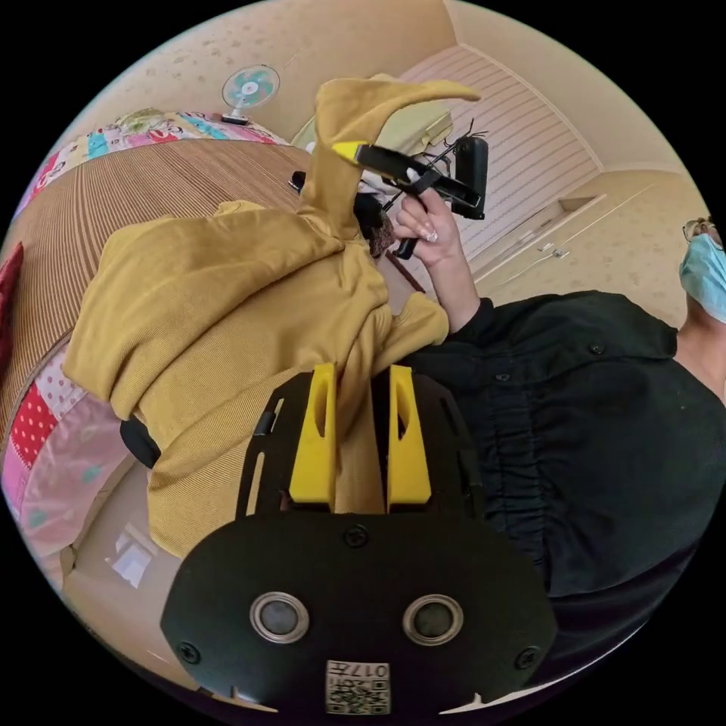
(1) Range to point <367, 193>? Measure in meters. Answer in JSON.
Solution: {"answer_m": 0.604}
